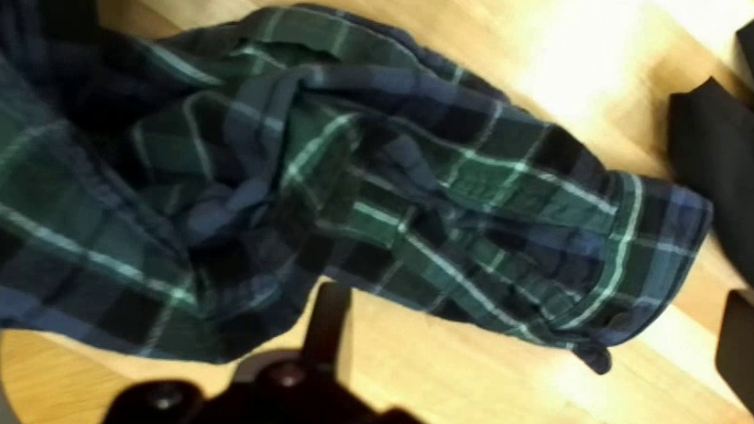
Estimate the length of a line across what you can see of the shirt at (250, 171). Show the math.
Actual size ~ 14.3 cm
Edges: (218, 360), (279, 7)
Size in pixels = sqrt((279 - 218)**2 + (360 - 7)**2) = 358 px
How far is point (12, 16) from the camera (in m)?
0.21
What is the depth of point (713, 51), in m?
0.32
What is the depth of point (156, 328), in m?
0.25
